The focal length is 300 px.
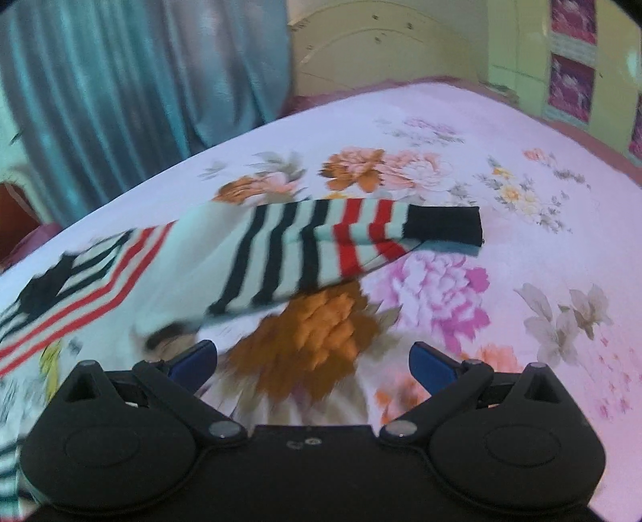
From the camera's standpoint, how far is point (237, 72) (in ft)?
3.683

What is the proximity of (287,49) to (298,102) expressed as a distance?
1.059 feet

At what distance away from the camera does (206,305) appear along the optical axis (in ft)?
0.778

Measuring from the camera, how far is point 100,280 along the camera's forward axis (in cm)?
29.6

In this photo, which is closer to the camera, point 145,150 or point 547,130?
point 547,130

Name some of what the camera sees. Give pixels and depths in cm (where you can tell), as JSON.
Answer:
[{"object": "cream footboard", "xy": [381, 44], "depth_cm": 136.8}, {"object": "green wall", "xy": [523, 50]}]

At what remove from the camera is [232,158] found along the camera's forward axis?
460 mm

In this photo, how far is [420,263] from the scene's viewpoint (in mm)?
240

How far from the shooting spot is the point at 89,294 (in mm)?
282

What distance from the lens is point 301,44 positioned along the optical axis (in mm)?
1227

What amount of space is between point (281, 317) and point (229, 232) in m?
0.125

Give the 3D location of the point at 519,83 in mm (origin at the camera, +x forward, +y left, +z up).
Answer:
(1554, -1612, 1481)

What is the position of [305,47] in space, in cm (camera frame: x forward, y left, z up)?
(124.5, 4.8, 118.2)

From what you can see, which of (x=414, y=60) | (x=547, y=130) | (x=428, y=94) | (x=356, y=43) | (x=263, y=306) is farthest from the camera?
(x=414, y=60)

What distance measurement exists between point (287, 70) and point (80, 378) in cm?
153.0

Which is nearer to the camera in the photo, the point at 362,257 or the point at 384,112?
the point at 362,257

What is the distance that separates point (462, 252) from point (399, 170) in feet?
0.506

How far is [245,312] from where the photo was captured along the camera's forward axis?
238mm
